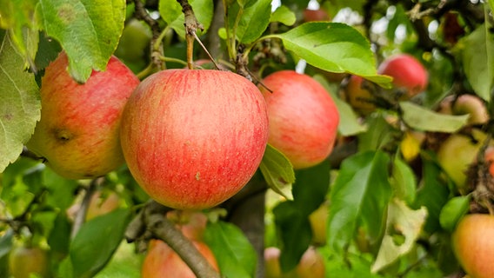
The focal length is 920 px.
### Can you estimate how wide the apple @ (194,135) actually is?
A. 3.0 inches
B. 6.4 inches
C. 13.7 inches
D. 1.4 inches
A.

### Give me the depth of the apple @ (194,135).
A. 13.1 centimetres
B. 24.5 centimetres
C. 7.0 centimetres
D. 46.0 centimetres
D.

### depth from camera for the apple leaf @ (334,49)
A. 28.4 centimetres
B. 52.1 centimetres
B.

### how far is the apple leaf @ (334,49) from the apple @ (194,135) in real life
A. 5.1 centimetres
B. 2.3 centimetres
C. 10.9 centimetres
C.

